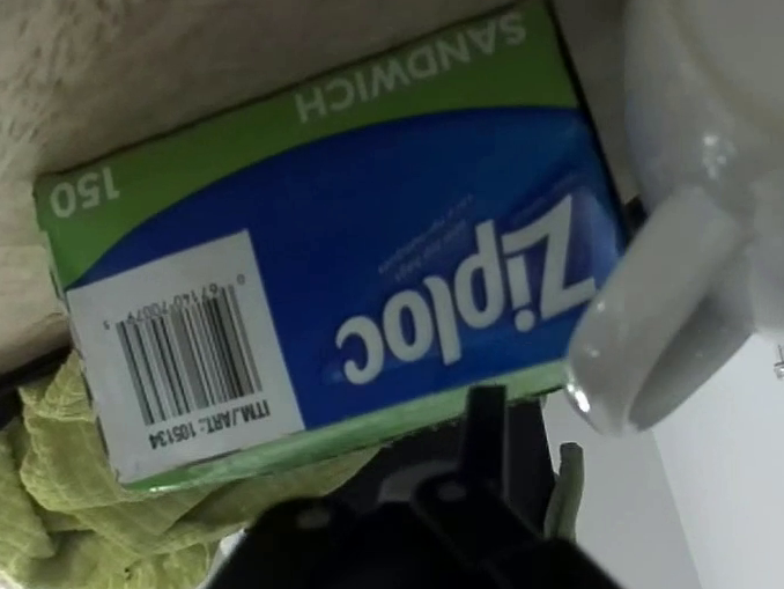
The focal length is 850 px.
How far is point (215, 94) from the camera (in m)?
0.184
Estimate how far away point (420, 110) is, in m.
0.180
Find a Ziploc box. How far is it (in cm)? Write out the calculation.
Position in the image: (335, 255)
Endpoints: (82, 358), (606, 170)
Size in pixels = √((606 − 82)² + (358 − 170)²) = 557 px
Actual size ≈ 12.3 cm
Depth = focal length × actual size ÷ size in pixels = 850 × 12.3 ÷ 557 = 18.8 cm
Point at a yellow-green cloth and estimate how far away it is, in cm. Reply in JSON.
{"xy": [17, 507], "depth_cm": 41.6}
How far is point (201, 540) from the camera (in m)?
0.459
